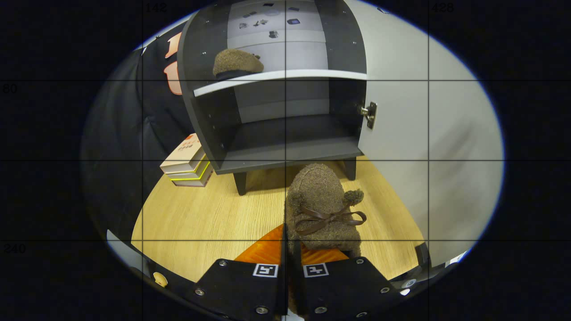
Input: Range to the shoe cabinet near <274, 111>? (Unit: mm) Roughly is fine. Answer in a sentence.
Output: The photo places the shoe cabinet near <274, 111> at a depth of 513 millimeters.
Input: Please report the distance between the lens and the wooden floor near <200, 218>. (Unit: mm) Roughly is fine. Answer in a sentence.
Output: The depth of the wooden floor near <200, 218> is 328 millimeters.
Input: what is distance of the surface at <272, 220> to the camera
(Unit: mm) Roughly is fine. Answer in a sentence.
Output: Relative to the camera, the surface at <272, 220> sits at a depth of 323 millimeters.
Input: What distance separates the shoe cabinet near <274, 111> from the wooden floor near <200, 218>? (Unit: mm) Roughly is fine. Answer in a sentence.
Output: Between the shoe cabinet near <274, 111> and the wooden floor near <200, 218>, the distance is 482 millimeters.
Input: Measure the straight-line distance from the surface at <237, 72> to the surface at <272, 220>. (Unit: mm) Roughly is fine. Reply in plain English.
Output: Straight-line distance, the surface at <237, 72> to the surface at <272, 220>: 373 millimeters.
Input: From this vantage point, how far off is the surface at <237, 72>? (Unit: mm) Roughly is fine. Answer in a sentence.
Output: The distance between the camera and the surface at <237, 72> comes out to 210 millimeters.
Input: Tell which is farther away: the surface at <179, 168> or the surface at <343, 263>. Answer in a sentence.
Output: Between the surface at <179, 168> and the surface at <343, 263>, the more distant from the lens is the surface at <179, 168>.
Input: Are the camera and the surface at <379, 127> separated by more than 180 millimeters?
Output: Yes
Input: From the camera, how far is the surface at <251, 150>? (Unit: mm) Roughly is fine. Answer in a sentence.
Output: The z-distance from the camera to the surface at <251, 150> is 357 millimeters.
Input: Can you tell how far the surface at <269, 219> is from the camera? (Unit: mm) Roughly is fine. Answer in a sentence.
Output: The camera is separated from the surface at <269, 219> by 325 millimeters.
